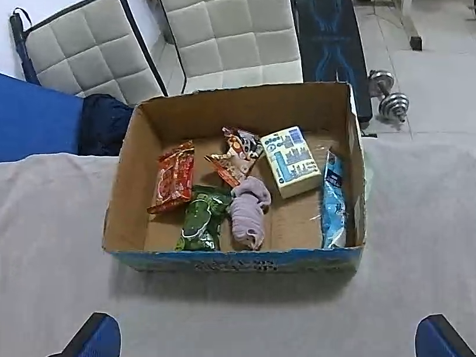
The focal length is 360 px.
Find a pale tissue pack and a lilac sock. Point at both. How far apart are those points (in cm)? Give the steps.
Pale tissue pack: at (292, 162), depth ≈ 51.5 cm
Lilac sock: at (249, 209), depth ≈ 50.4 cm
Offset across the image ≈ 9.1 cm
Depth offset = 51.5 - 50.4 = 1.1 cm
Straight-line distance = √(offset across the image² + depth offset²) = √(9.1² + 1.1²) = 9.2 cm
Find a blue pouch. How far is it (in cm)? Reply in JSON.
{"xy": [334, 203], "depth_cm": 50.0}
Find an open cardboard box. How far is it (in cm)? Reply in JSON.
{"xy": [129, 168], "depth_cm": 50.4}
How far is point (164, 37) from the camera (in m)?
1.916
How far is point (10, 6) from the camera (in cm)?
73.9
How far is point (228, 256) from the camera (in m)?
0.422
